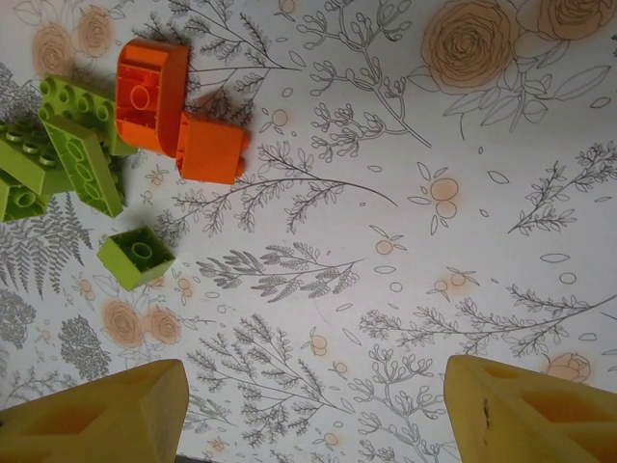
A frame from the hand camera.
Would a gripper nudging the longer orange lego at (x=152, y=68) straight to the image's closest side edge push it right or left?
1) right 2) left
2
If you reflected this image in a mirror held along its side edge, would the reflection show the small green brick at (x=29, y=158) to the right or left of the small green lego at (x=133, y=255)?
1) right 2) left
1
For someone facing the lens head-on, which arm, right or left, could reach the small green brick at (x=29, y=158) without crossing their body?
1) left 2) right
2
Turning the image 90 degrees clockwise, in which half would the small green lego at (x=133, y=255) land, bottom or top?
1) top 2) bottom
1
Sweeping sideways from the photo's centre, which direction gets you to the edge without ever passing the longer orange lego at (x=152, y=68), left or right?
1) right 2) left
1
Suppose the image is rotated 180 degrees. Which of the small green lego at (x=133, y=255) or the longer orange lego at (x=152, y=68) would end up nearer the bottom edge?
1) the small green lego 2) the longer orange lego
2
